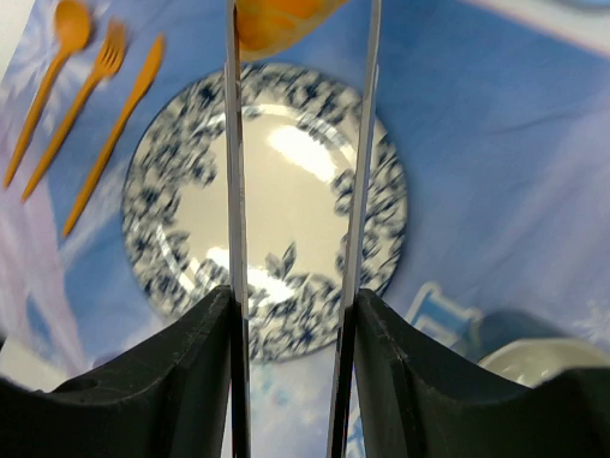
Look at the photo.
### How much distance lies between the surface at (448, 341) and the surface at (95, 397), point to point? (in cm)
30.6

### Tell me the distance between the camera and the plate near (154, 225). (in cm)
36.9

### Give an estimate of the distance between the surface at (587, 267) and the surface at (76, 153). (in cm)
40.0

